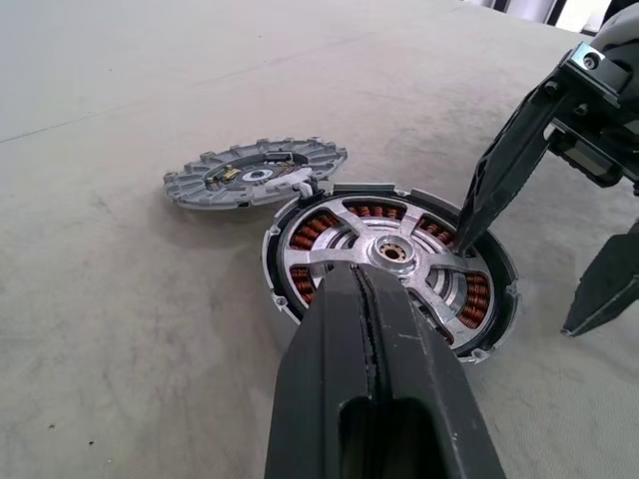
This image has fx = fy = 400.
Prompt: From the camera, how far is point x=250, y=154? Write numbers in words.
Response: twenty-one centimetres

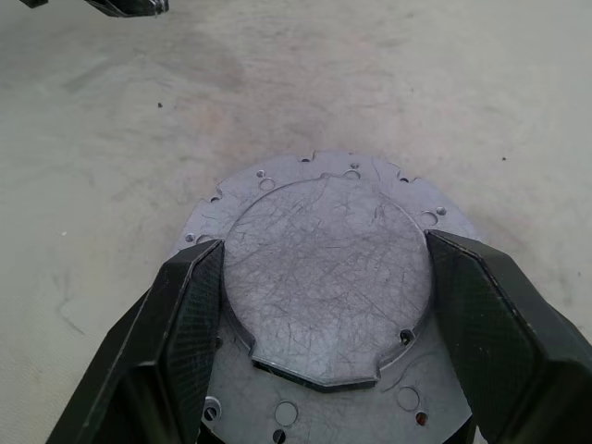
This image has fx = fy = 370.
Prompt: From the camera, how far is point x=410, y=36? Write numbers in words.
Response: twenty-three centimetres

